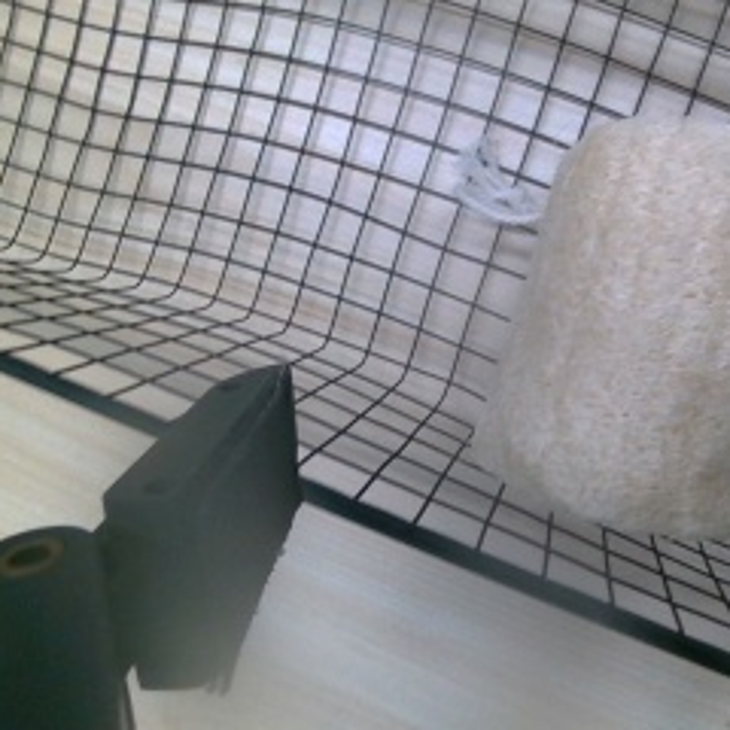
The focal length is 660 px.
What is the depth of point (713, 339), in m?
0.121
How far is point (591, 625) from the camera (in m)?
0.196
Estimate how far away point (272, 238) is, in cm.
20.5
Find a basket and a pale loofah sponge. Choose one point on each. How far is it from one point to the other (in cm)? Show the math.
Basket: pixel (141, 205), depth ≈ 21.4 cm
Pale loofah sponge: pixel (664, 311), depth ≈ 12.1 cm
Offset across the image ≈ 14.8 cm
Depth offset = 21.4 - 12.1 = 9.3 cm
Total distance = √(offset across the image² + depth offset²) = √(14.8² + 9.3²) = 17.5 cm
